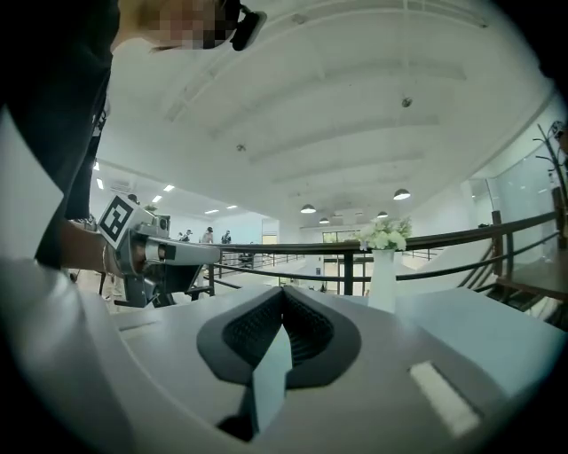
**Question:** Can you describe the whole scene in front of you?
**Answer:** A wide fisheye view shows a bright indoor space with a high white ceiling and hanging lamps. A pale surface with a vase of light-coloured flowers stands near a dark railing, and a person leans in at the left beside a device carrying a black-and-white square marker. Black gripper fingertips are in the foreground, and a few people can be seen far off in the background.

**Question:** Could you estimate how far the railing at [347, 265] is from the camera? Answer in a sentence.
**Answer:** The railing at [347, 265] has a depth from the camera of 79 cm.

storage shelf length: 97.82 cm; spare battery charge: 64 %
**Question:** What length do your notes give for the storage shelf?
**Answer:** The storage shelf is listed as 97.82 cm long.

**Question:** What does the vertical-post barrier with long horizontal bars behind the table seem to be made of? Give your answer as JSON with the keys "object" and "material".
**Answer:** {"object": "barrier with horizontal bars", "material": "metal, possibly with a wooden top rail"}

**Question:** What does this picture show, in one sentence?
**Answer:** It shows a fisheye view past black gripper fingertips towards a pale tabletop, a vase of flowers and a dark railing in a large white room, with a person at the left.

